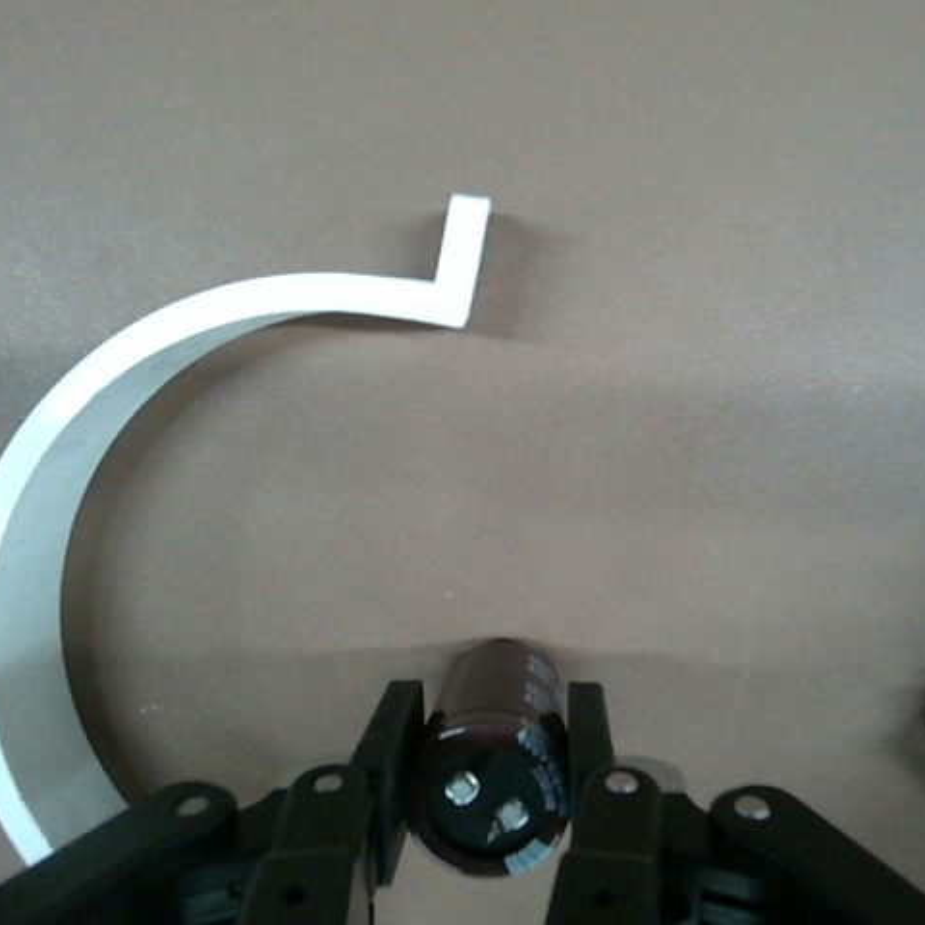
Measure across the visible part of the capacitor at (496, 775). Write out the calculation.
Physical size ≈ 5.0 cm
Edge pixels: (467, 872), (535, 647)
Size in pixels = √((535 − 467)² + (872 − 647)²) = 235 px
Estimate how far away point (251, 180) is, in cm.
16.2
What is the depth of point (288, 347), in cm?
16.6
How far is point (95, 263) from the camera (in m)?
0.163
